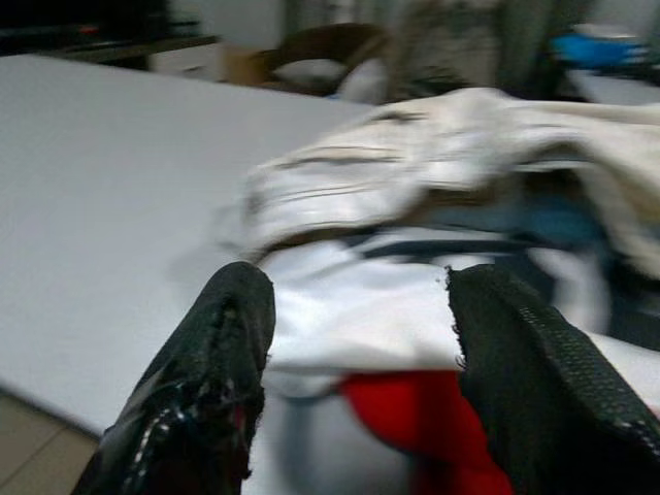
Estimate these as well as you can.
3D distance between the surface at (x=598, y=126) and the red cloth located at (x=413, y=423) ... 16.0 centimetres
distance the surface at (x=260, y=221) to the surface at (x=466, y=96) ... 19.7 centimetres
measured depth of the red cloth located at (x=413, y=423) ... 18.0 centimetres
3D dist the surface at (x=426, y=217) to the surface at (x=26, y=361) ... 24.1 centimetres
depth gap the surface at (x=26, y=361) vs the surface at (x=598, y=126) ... 4.2 centimetres
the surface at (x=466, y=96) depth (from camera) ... 33.4 centimetres
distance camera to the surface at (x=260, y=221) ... 26.9 centimetres
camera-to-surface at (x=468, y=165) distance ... 21.7 centimetres
